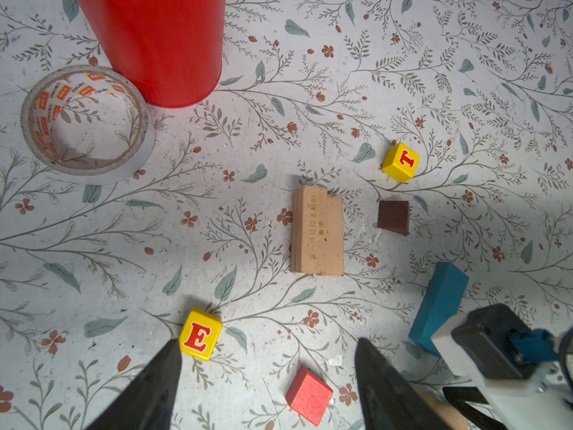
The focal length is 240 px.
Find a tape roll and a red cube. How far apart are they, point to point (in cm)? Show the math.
Tape roll: pixel (89, 133), depth: about 21.7 cm
Red cube: pixel (308, 396), depth: about 20.9 cm
Offset across the image: about 29.1 cm
Depth offset = 21.7 - 20.9 = 0.8 cm
Distance = sqrt(offset across the image^2 + depth offset^2) = sqrt(29.1^2 + 0.8^2) = 29.1 cm
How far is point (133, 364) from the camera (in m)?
0.196
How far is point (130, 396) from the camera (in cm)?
6.6
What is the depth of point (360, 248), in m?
0.259
